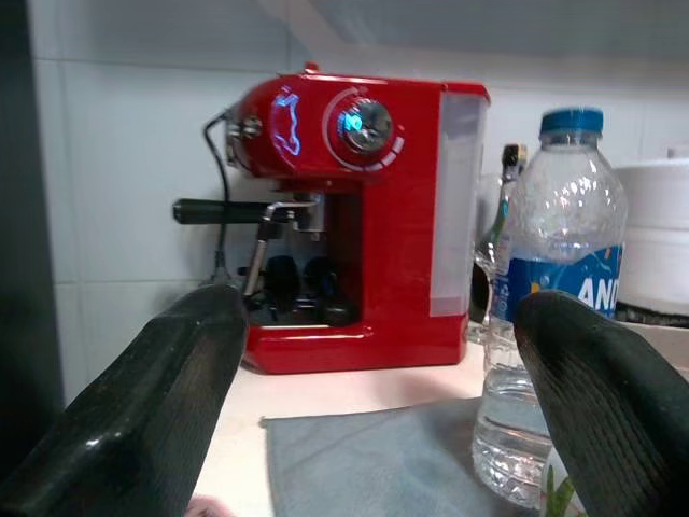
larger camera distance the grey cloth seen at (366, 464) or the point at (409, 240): The point at (409, 240)
